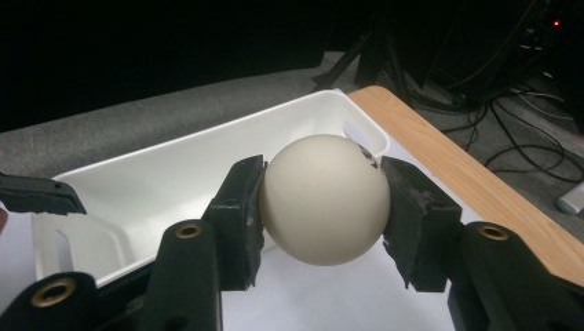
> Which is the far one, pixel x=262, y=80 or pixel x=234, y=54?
Pixel x=262, y=80
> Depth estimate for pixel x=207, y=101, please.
143 centimetres
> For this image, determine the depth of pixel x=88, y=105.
111 centimetres
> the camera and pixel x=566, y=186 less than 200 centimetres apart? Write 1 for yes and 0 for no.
1
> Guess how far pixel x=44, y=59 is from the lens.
94 centimetres
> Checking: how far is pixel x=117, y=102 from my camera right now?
116 centimetres
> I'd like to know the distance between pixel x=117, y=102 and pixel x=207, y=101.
39 centimetres
